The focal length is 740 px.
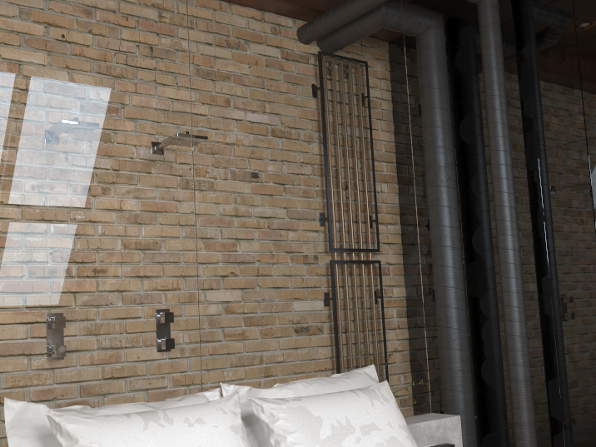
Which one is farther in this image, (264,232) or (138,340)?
(264,232)

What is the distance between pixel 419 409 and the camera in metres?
3.97

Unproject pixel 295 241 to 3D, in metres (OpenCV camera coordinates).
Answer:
(-0.01, 0.09, 3.64)

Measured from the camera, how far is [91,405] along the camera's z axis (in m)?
2.93

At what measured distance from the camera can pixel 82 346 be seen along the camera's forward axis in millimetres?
2943

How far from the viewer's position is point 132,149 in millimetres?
3192

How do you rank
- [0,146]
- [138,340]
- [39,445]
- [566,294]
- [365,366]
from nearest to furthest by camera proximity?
[39,445] < [0,146] < [138,340] < [365,366] < [566,294]

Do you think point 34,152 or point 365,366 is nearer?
point 34,152

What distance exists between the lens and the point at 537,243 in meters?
4.56

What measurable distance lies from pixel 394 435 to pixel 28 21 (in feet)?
7.37

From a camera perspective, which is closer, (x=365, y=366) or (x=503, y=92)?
(x=365, y=366)

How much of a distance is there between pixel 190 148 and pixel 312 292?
930 millimetres

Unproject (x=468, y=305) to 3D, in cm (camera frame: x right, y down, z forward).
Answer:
(116, 56, 498)

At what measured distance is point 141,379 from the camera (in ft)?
10.1

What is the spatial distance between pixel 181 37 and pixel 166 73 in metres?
0.20

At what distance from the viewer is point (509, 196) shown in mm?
4488

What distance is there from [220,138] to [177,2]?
2.14 feet

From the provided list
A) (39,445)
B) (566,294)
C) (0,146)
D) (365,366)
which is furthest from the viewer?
(566,294)

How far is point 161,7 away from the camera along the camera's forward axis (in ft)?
11.1

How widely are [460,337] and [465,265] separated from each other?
20.5 inches

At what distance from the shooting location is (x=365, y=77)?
4.07 m

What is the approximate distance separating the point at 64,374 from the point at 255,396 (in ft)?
2.51

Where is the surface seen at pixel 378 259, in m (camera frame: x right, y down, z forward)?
(0.43, 0.19, 3.94)
